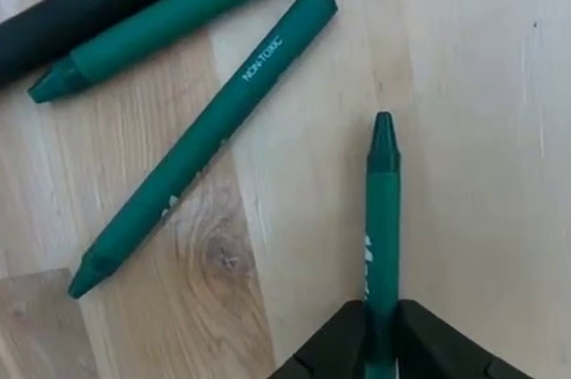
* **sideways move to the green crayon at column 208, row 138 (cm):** 3.8 left
